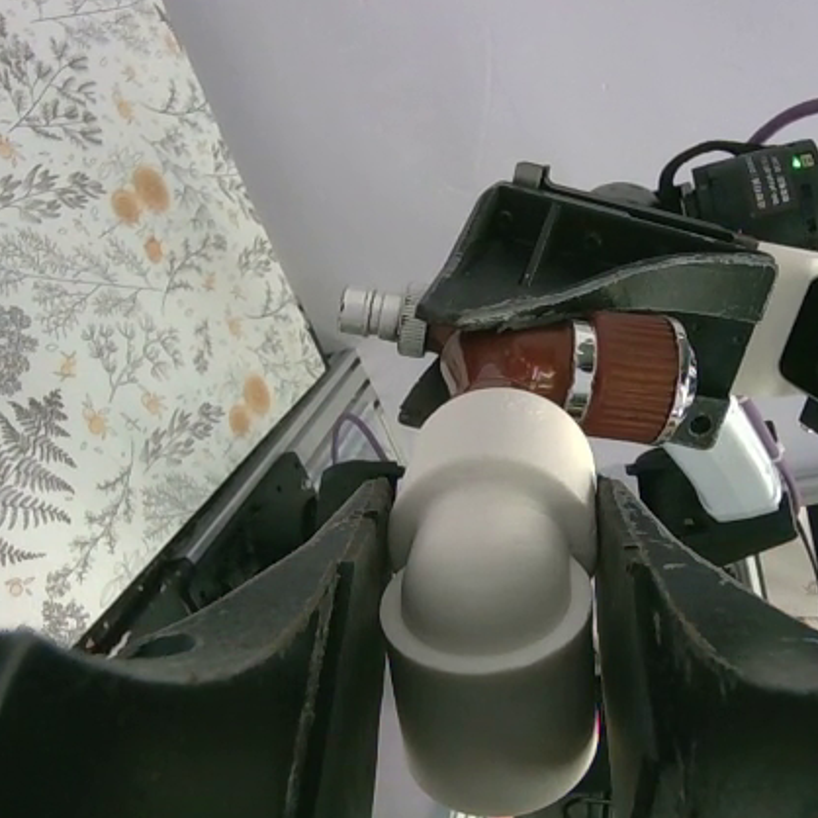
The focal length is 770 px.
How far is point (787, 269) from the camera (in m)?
0.265
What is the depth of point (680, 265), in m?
0.239
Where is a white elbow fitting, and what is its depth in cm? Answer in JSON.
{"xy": [492, 517], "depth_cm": 12.0}
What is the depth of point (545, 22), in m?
0.717
